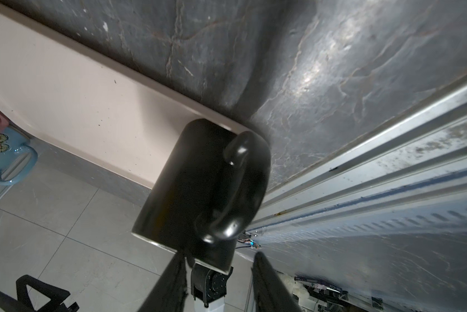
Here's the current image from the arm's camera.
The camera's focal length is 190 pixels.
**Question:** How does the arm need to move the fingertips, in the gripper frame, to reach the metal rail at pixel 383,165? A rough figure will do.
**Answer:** Right by 12 cm, then up by 2 cm, then forward by 6 cm

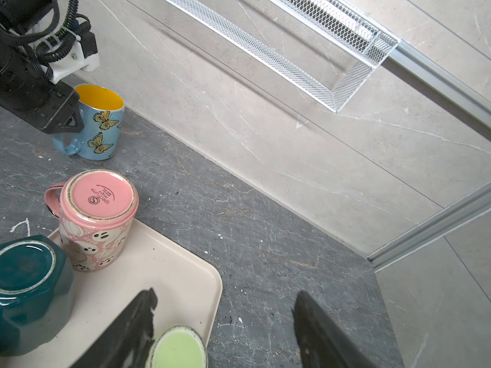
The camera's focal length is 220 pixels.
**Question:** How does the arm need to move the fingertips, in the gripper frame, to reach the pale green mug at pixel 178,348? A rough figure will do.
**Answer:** Left by 4 cm, then down by 15 cm, then forward by 6 cm

